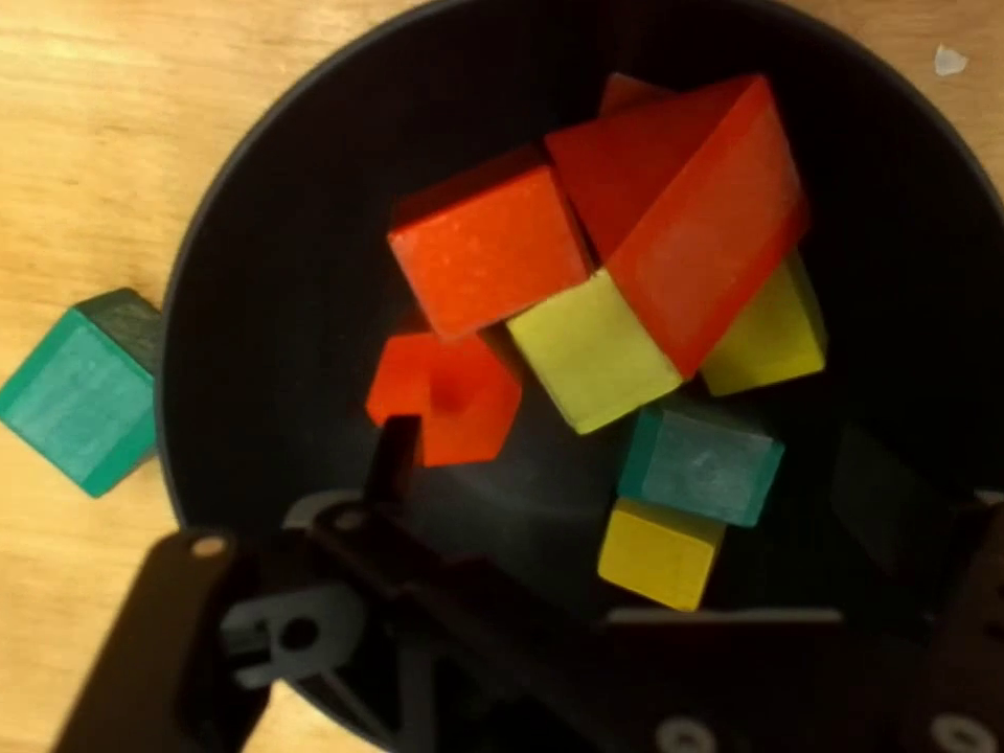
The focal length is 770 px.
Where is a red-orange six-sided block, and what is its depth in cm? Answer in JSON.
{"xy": [465, 407], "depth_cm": 18.8}
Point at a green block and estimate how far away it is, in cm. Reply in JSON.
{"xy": [707, 461], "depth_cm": 18.6}
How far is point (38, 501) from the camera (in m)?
0.240
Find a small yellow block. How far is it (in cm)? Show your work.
Location: (662, 554)
Opposite edges: (605, 535), (710, 570)
Size in the image = sqrt((710 - 605)^2 + (570 - 535)^2) = 111 px
Real size: about 2.7 cm
Distance from the camera = focal length * real size / size in the image = 770 * 2.7 / 111 = 18.7 cm
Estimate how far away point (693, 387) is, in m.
0.203
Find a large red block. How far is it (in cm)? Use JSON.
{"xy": [707, 240], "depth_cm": 15.1}
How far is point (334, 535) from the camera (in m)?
0.110
